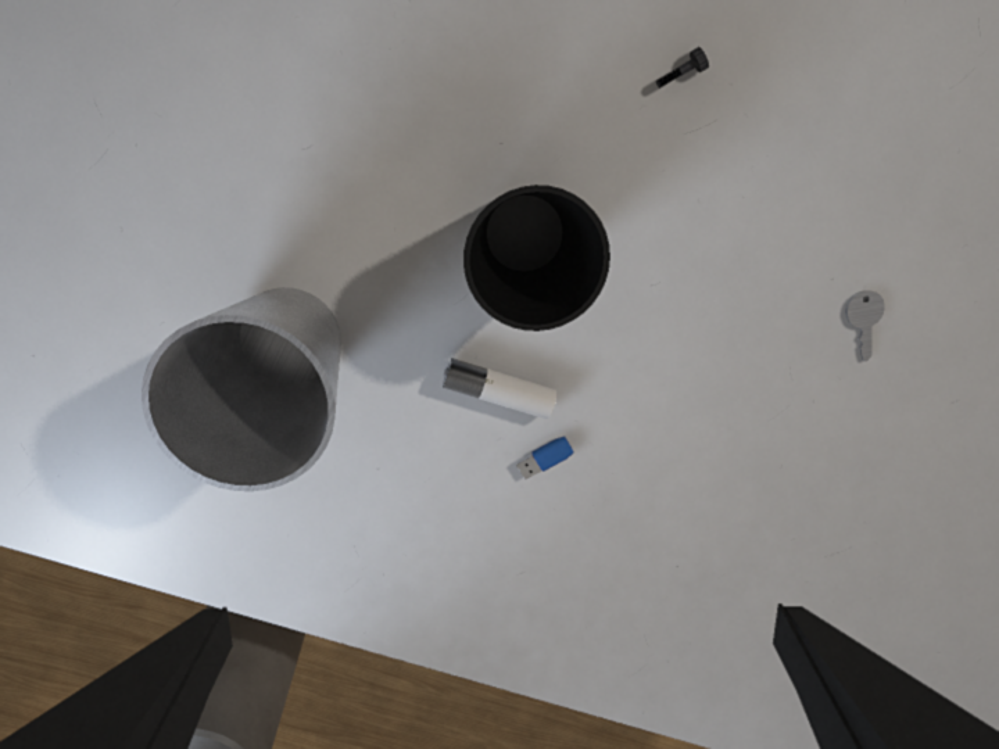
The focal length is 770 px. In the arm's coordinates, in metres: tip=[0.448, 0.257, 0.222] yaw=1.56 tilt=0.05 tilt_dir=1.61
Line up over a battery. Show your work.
Battery: pixel (498, 389)
Spot straight below the gripper: (475, 269)
Error right in the image: about 0.014 m
Error up in the image: about -0.079 m
Image right, in the arm's axes = (cos(yaw), sin(yaw)) = (cos(1.56), sin(1.56)) = (0.011, 1.000)
Image up, in the arm's axes = (-sin(yaw), cos(yaw)) = (-1.000, 0.011)
Move = error right * image right + error up * image up = 0.014 * (0.011, 1.000) + (-0.079) * (-1.000, 0.011) = (0.079, 0.013) m
Goal = tip + move = (0.448, 0.257) + (0.079, 0.013) = (0.527, 0.270) m
Length of the move = sqrt(0.079^2 + 0.013^2) = 0.080 m
Already lined up (within 0.02 m)? 0.080 >= 0.02, so no
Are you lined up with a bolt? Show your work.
Bolt: pixel (686, 67)
Spot straight below the gripper: (475, 269)
Error right in the image: about 0.111 m
Error up in the image: about 0.092 m
Image right, in the arm's axes = (cos(yaw), sin(yaw)) = (cos(1.56), sin(1.56)) = (0.011, 1.000)
Image up, in the arm's axes = (-sin(yaw), cos(yaw)) = (-1.000, 0.011)
Move = error right * image right + error up * image up = 0.111 * (0.011, 1.000) + 0.092 * (-1.000, 0.011) = (-0.091, 0.112) m
Goal = tip + move = (0.448, 0.257) + (-0.091, 0.112) = (0.357, 0.369) m
Length of the move = sqrt((-0.091)^2 + 0.112^2) = 0.144 m
Lined up (within 0.02 m)? 0.144 >= 0.02, so no
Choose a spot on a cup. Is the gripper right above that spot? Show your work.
Cup: pixel (536, 258)
Spot straight below the gripper: (475, 269)
Error right in the image: about 0.035 m
Error up in the image: about -0.007 m
Image right, in the arm's axes = (cos(yaw), sin(yaw)) = (cos(1.56), sin(1.56)) = (0.011, 1.000)
Image up, in the arm's axes = (-sin(yaw), cos(yaw)) = (-1.000, 0.011)
Move = error right * image right + error up * image up = 0.035 * (0.011, 1.000) + (-0.007) * (-1.000, 0.011) = (0.007, 0.035) m
Goal = tip + move = (0.448, 0.257) + (0.007, 0.035) = (0.455, 0.292) m
Length of the move = sqrt(0.007^2 + 0.035^2) = 0.036 m
Lined up (within 0.02 m)? 0.036 >= 0.02, so no
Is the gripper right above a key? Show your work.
Key: pixel (865, 318)
Spot straight below the gripper: (475, 269)
Error right in the image: about 0.229 m
Error up in the image: about -0.045 m
Image right, in the arm's axes = (cos(yaw), sin(yaw)) = (cos(1.56), sin(1.56)) = (0.011, 1.000)
Image up, in the arm's axes = (-sin(yaw), cos(yaw)) = (-1.000, 0.011)
Move = error right * image right + error up * image up = 0.229 * (0.011, 1.000) + (-0.045) * (-1.000, 0.011) = (0.048, 0.229) m
Goal = tip + move = (0.448, 0.257) + (0.048, 0.229) = (0.496, 0.486) m
Length of the move = sqrt(0.048^2 + 0.229^2) = 0.234 m
Lined up (within 0.02 m)? 0.234 >= 0.02, so no
